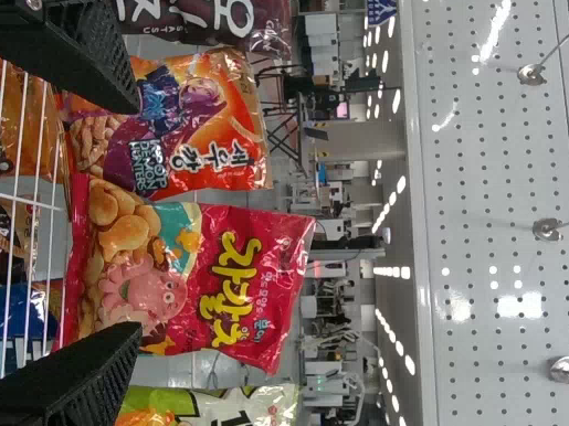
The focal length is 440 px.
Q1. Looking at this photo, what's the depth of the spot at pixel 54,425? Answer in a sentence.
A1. Its depth is about 4.0 in.

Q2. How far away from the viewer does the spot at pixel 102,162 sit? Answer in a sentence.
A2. It's 16.8 in away.

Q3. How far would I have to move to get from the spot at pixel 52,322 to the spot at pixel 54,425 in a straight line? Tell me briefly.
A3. roughly 15.8 in

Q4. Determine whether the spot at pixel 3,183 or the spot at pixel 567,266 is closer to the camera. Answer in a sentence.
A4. The spot at pixel 567,266 is in front.

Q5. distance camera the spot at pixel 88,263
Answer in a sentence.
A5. I'd estimate 16.5 in.

